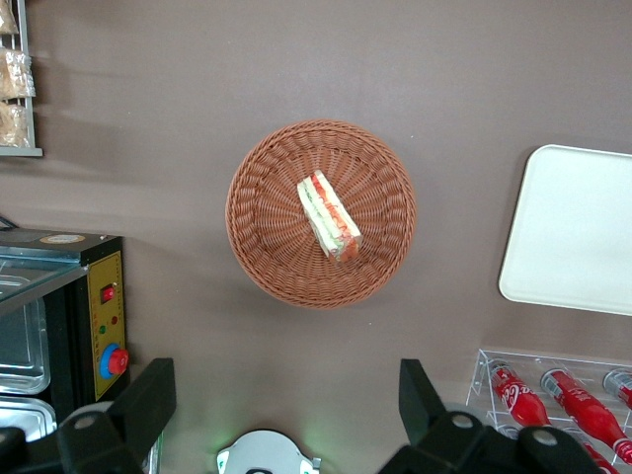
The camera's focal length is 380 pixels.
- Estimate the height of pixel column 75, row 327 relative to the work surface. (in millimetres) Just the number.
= 128
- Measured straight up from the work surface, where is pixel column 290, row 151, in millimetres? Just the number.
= 20
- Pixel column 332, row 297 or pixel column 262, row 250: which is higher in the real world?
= pixel column 332, row 297
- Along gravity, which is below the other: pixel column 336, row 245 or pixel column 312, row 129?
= pixel column 312, row 129
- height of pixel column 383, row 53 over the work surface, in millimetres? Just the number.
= 0
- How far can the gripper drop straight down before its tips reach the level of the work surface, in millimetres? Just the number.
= 493
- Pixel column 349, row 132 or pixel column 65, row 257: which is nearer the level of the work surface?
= pixel column 349, row 132
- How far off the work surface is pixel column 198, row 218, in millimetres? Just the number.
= 0
